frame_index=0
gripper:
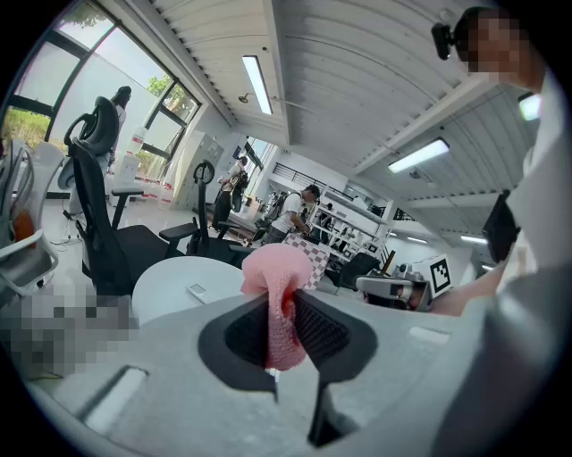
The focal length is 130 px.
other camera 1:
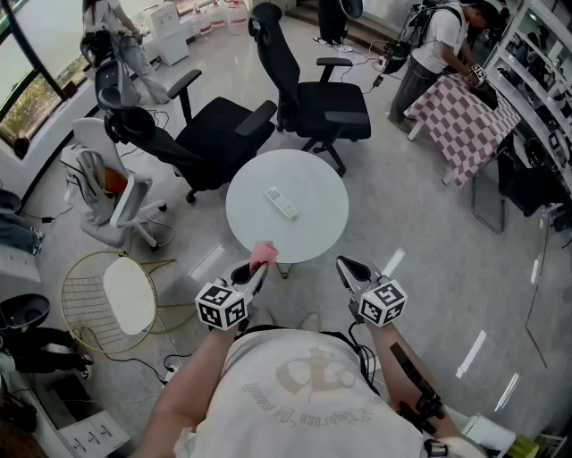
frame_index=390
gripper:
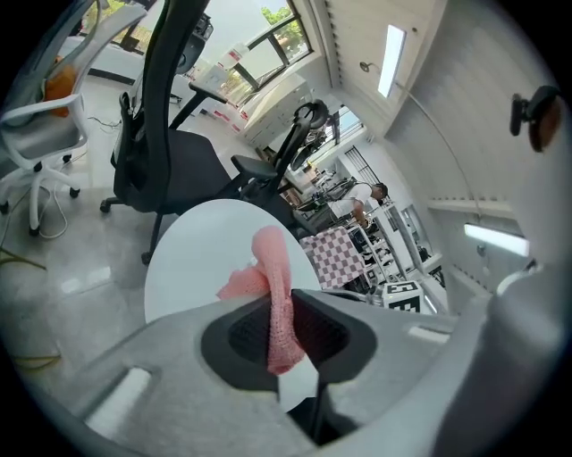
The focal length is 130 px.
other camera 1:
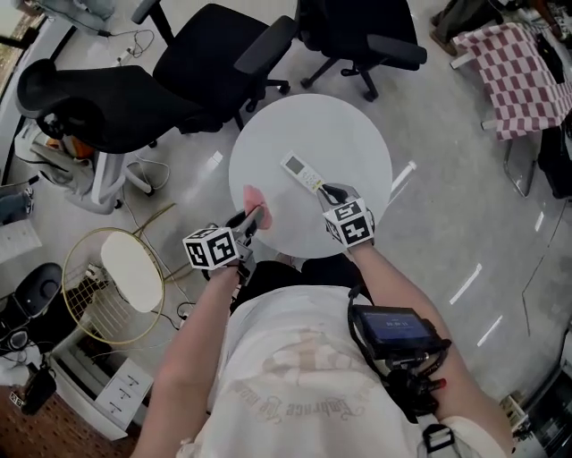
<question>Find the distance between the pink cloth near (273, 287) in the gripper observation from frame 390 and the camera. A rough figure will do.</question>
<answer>roughly 0.1 m</answer>
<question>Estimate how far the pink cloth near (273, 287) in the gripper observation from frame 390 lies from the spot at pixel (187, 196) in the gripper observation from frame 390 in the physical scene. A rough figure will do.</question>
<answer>roughly 0.6 m</answer>
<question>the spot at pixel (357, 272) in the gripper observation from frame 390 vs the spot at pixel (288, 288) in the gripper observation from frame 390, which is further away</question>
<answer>the spot at pixel (357, 272) in the gripper observation from frame 390</answer>
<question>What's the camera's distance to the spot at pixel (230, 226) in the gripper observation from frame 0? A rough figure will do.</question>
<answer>roughly 1.4 m</answer>
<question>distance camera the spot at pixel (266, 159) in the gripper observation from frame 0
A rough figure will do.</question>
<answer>roughly 4.4 m</answer>
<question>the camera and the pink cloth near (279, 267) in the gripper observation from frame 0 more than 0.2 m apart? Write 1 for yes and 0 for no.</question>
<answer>0</answer>
